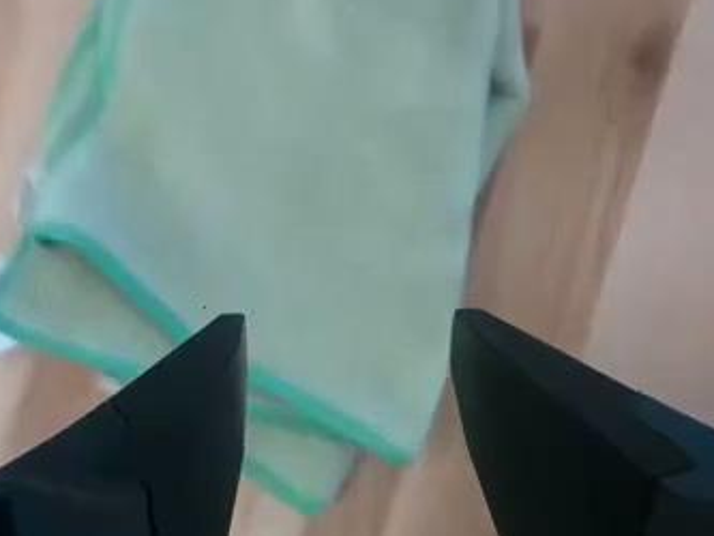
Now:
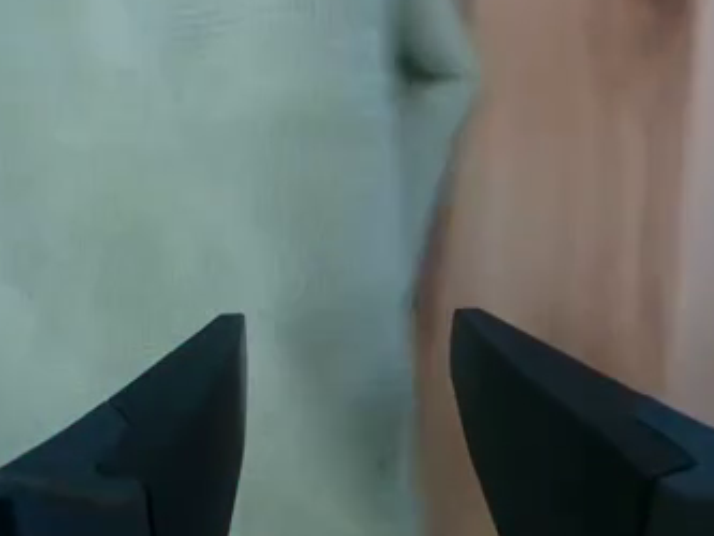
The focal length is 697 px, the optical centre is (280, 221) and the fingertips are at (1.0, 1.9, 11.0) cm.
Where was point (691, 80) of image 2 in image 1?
[653, 122]
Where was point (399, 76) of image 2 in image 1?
[482, 92]
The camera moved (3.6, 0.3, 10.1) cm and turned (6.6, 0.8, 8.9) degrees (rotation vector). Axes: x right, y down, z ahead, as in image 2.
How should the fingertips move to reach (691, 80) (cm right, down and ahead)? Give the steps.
In image 1: (653, 122)
Lens distortion: small
Without the rotation = (653, 122) rotated by (-6.6, -0.8, -8.9) degrees = (622, 149)
Parallax in x = 622 - 691 = -69 px
Pixels from centre = 622 - 280 = 342 px
Depth = (focal length * move right - pixels from centre * move ahead) / parallax = (697 * 3.6 - 342 * 10.1) / (-69) = (2509.2 - 3454.2) / (-69) = -945 / (-69) = 13.7 cm
Right of the camera = (x - centre x) * depth / focal length = (691 - 280) * 13.7 / 697 = 8.1 cm
Down from the camera = (y - centre y) * depth / focal length = (80 - 221) * 13.7 / 697 = -2.8 cm
Offset = (right, down, depth) - fingertips = (8.1, -2.8, 13.7) - (1.0, 1.9, 11.0) = (7.1, -4.7, 2.7) cm
Between the fingers? no
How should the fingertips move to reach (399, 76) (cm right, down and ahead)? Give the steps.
In image 1: (482, 92)
Lens distortion: small
Without the rotation = (482, 92) rotated by (-6.6, -0.8, -8.9) degrees = (452, 146)
Parallax in y = 146 - 76 = 70 px
Pixels from centre = 146 - 221 = -75 px
Depth = (focal length * move down - pixels from centre * move ahead) / parallax = (697 * 0.3 - (-75) * 10.1) / 70 = (209.1 - (-757.5)) / 70 = 966.6 / 70 = 13.8 cm
Right of the camera = (x - centre x) * depth / focal length = (399 - 280) * 13.8 / 697 = 2.4 cm
Down from the camera = (y - centre y) * depth / focal length = (76 - 221) * 13.8 / 697 = -2.9 cm
Offset = (right, down, depth) - fingertips = (2.4, -2.9, 13.8) - (1.0, 1.9, 11.0) = (1.4, -4.8, 2.8) cm
Between the fingers? no
